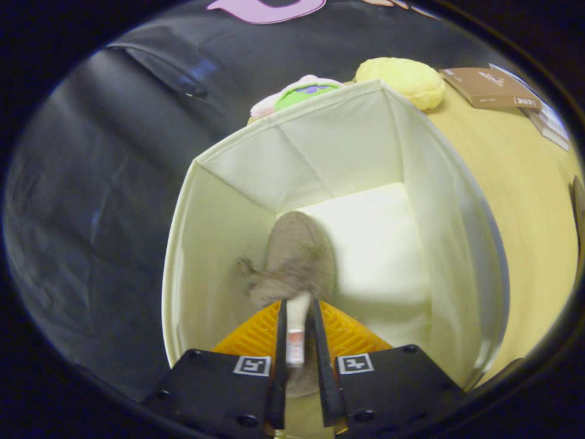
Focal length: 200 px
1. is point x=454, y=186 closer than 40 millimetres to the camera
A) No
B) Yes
A
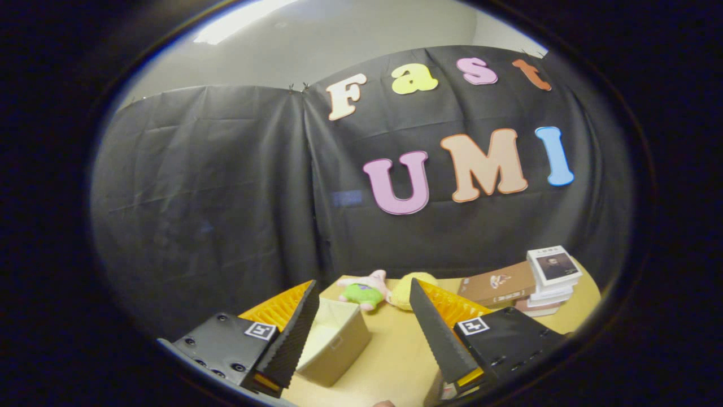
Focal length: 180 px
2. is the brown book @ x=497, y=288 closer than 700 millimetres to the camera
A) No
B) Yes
B
